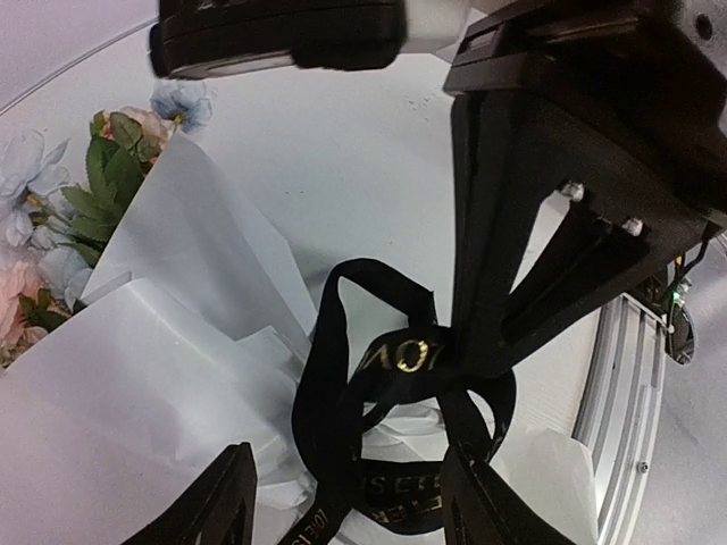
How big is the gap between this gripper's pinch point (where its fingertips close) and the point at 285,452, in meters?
0.09

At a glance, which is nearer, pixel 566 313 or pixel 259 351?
pixel 566 313

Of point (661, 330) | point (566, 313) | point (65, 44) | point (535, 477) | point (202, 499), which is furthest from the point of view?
point (65, 44)

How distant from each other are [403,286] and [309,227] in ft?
0.30

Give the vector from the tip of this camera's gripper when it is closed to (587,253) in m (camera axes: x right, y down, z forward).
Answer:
(0.065, -0.055, 0.002)

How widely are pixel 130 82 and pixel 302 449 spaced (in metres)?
0.44

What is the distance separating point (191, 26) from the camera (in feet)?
0.19

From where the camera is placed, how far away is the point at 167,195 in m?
0.21

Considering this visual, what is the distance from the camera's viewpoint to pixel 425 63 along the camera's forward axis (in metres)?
0.51

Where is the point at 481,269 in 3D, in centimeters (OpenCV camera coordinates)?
(3.0, 0.1, 8.8)

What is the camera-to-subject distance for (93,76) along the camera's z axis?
372mm

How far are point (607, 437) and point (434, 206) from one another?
0.882 ft

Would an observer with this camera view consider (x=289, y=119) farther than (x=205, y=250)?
Yes

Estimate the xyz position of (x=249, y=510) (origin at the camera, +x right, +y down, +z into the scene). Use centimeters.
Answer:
(-2.7, 6.4, 8.5)

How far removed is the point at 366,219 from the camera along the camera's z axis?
33.5cm

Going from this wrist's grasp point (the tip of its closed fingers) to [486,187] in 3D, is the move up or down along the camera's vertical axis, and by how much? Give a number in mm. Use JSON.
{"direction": "up", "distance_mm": 69}

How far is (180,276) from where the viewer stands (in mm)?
209

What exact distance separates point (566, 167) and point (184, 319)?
0.16m

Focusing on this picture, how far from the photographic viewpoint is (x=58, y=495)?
0.17m

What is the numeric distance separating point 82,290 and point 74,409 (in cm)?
6.8

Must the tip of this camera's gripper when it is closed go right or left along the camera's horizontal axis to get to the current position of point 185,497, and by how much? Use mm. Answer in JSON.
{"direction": "left", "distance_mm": 35}

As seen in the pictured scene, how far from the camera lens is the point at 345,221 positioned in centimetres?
33.0

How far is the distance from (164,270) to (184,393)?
3.24 inches

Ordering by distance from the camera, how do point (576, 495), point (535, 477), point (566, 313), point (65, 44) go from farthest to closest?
point (65, 44) > point (535, 477) > point (576, 495) > point (566, 313)

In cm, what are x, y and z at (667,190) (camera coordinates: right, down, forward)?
(6.4, -1.5, 6.0)

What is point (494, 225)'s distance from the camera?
0.08 meters

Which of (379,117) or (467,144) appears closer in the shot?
(467,144)
